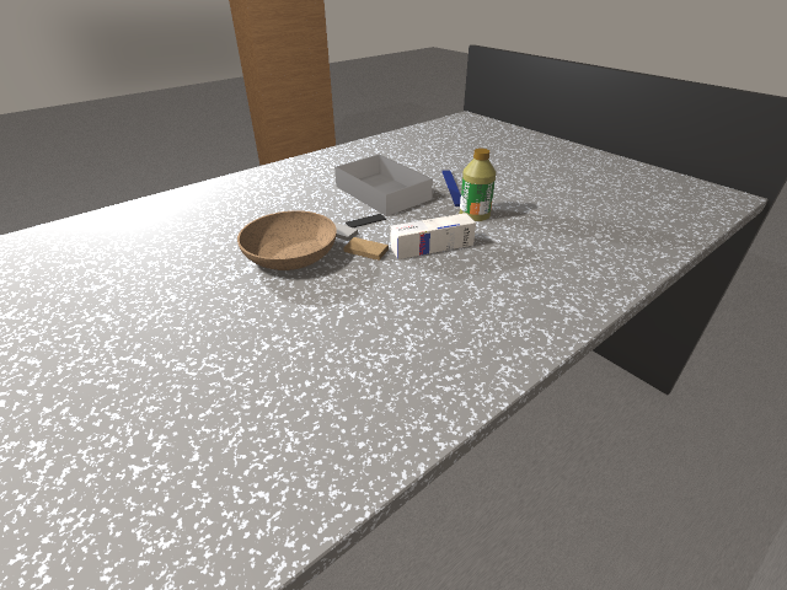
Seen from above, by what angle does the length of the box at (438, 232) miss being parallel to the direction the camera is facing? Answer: 71°
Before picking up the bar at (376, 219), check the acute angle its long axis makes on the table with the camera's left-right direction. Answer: 28°
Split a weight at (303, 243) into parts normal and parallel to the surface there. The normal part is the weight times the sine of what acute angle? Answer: 90°
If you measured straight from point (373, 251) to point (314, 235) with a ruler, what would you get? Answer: 12.8 cm
